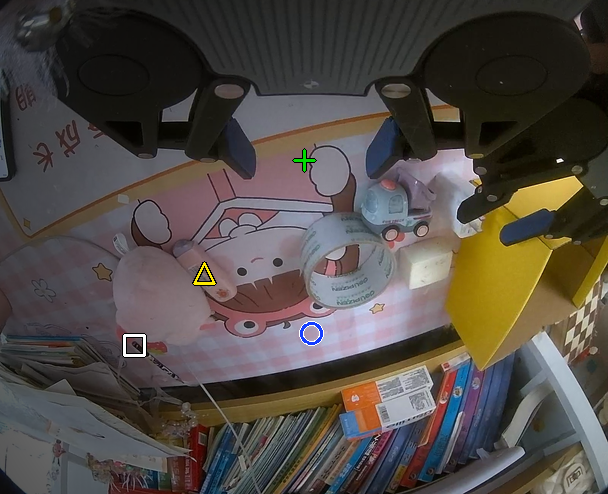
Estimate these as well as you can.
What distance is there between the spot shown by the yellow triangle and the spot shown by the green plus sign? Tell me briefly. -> Best guess: 13.1 cm.
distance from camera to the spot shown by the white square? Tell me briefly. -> Roughly 30.6 cm.
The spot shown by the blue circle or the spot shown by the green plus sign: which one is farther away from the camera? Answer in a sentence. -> The spot shown by the blue circle is farther.
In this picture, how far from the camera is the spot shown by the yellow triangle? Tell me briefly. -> Depth: 24.1 cm.
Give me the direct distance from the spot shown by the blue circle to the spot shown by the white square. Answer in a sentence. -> My estimate is 24.3 cm.
